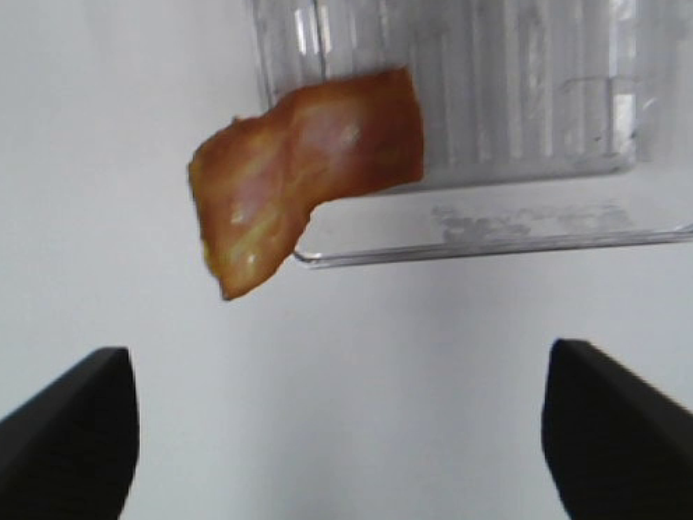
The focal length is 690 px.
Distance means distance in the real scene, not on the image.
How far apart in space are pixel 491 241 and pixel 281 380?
103mm

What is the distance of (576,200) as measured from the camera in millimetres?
259

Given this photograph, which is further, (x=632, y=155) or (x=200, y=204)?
(x=632, y=155)

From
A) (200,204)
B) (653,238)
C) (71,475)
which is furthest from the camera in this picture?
(653,238)

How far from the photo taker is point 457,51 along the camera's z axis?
239 millimetres

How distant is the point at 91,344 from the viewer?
283mm

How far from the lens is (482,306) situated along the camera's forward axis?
27.5 cm

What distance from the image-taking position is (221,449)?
0.988 ft

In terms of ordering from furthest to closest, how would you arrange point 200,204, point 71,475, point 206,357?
point 206,357 → point 200,204 → point 71,475

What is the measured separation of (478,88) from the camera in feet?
0.80

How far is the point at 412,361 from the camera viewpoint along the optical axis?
0.934ft

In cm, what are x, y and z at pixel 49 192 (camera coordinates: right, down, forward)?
(-11.2, -2.6, 25.9)

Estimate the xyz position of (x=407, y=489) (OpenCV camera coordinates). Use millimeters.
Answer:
(26, 99, 308)

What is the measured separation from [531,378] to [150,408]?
158 mm

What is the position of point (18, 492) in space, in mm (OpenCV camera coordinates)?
(-37, 26, 80)

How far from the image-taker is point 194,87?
0.24 meters

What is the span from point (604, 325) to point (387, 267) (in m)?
0.09

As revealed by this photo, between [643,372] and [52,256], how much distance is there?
239 mm

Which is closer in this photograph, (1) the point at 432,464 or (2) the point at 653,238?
(2) the point at 653,238

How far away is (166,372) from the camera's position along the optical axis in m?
0.29

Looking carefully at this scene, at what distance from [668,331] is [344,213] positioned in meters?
0.14

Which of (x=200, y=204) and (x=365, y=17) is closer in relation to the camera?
(x=200, y=204)
